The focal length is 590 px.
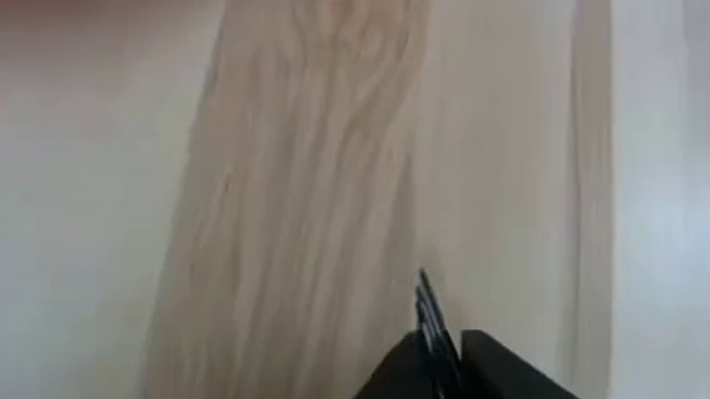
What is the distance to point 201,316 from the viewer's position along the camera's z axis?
12.5 cm

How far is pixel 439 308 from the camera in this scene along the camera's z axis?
14.2 centimetres

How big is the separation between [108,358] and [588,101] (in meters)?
0.148

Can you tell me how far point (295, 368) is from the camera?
0.419ft

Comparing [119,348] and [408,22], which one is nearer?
[119,348]

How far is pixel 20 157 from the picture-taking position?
12.3 cm

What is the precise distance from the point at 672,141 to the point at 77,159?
170mm

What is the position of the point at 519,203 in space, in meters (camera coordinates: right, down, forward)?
(0.045, 0.001, 0.159)

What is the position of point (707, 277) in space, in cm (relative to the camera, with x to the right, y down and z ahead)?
(10.9, 2.4, 17.4)

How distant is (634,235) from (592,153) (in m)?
0.027

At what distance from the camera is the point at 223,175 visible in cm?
13.6

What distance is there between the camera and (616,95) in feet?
0.598

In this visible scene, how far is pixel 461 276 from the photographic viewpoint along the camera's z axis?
0.147m

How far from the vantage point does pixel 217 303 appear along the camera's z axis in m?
0.127

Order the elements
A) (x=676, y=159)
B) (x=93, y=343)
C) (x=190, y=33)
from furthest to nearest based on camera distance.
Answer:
1. (x=676, y=159)
2. (x=190, y=33)
3. (x=93, y=343)

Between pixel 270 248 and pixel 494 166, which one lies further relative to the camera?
pixel 494 166

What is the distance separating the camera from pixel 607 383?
0.152 metres

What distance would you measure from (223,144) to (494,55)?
0.270 feet

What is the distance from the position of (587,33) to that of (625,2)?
0.023 metres

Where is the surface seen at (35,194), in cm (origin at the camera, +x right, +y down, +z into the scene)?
(-6.4, -0.1, 12.2)

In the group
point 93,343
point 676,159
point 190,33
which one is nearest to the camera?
point 93,343

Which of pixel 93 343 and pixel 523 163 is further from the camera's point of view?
pixel 523 163
